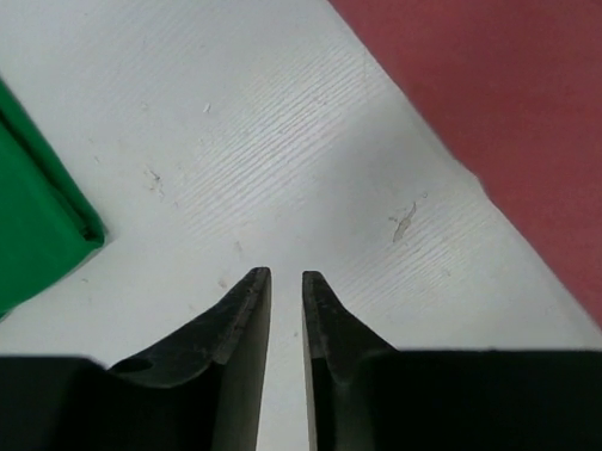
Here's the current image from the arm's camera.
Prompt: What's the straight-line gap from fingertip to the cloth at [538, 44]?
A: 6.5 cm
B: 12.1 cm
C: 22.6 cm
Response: C

